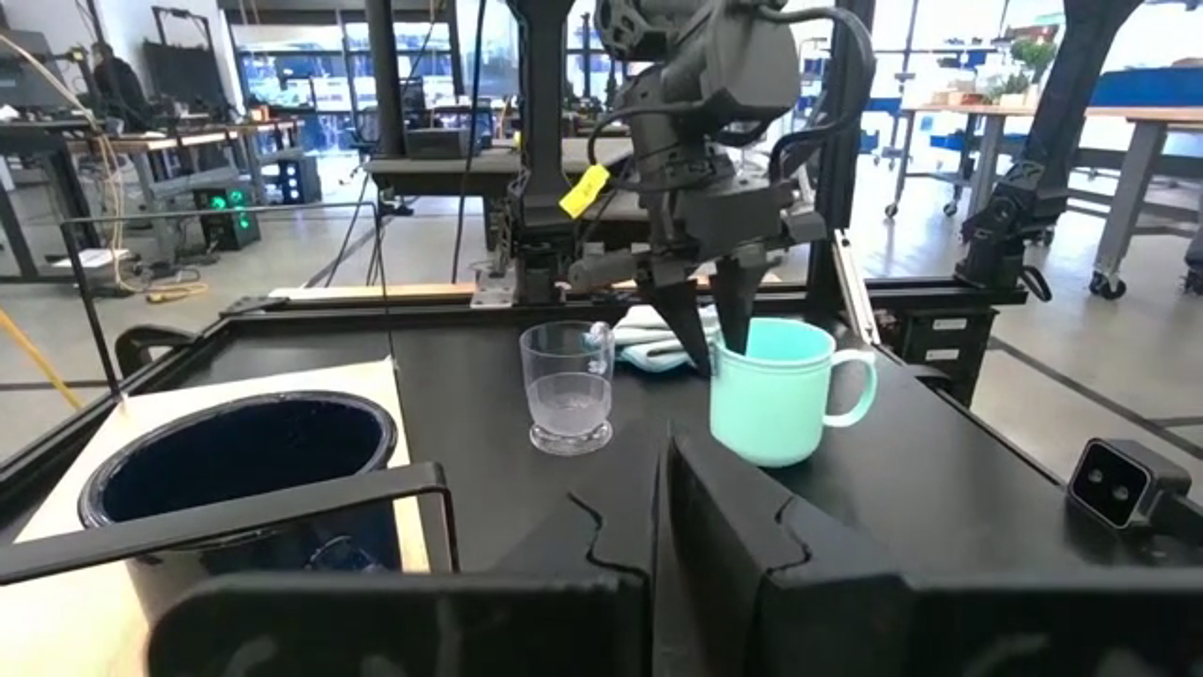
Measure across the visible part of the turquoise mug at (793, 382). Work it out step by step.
Physical size ≈ 10.9 cm
Edges: (793, 320), (793, 463)
Size in the image = 463 - 320 = 143 px
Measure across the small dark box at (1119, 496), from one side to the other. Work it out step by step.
Physical size ≈ 5.5 cm
Edges: (1104, 525), (1147, 448)
Size in the image = √((1147 - 1104)² + (525 - 448)²) = 88 px
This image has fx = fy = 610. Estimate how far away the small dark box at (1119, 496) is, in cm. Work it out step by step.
Depth = focal length · physical size / size in the image = 610 · 5.5 / 88 = 38.1 cm
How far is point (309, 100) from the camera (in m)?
4.222
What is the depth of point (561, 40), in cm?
63.3
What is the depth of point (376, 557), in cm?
20.9
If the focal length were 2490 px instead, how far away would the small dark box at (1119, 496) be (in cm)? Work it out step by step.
Depth = focal length · physical size / size in the image = 2490 · 5.5 / 88 = 155.6 cm
